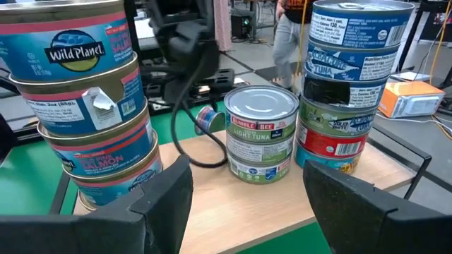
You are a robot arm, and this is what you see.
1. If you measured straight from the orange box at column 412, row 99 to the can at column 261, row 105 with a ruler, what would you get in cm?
~250.5 cm
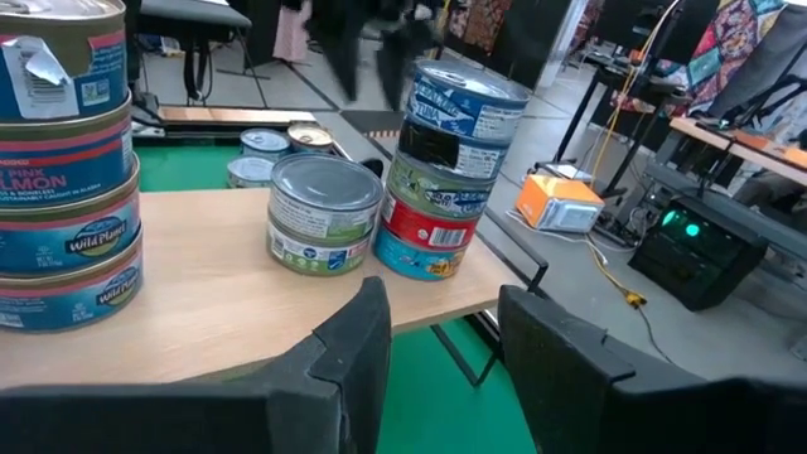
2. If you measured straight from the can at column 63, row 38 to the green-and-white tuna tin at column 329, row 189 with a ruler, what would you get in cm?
~16.9 cm
